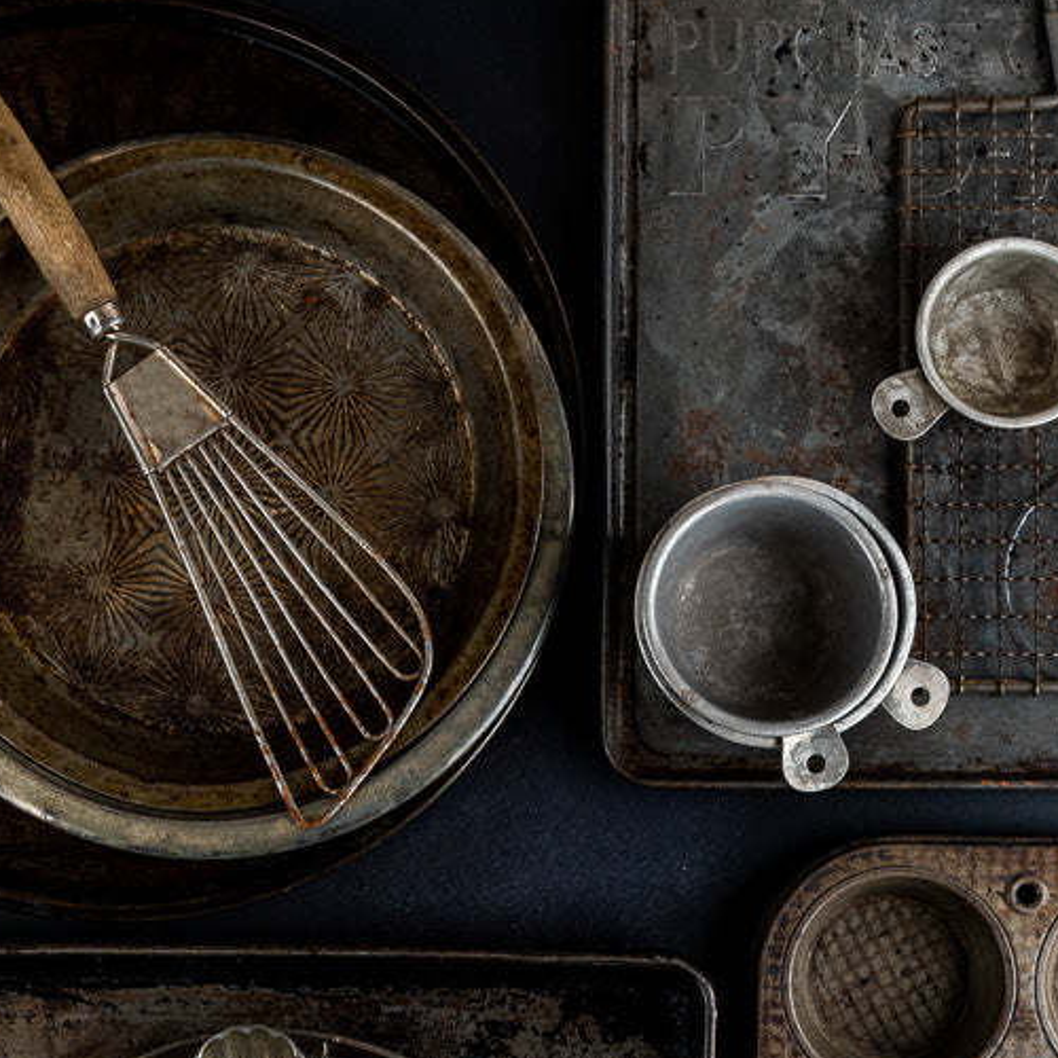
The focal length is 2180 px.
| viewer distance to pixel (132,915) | 71.2 centimetres. |
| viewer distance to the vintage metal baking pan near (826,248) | 72.5 centimetres. |
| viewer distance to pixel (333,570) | 71.9 centimetres. |
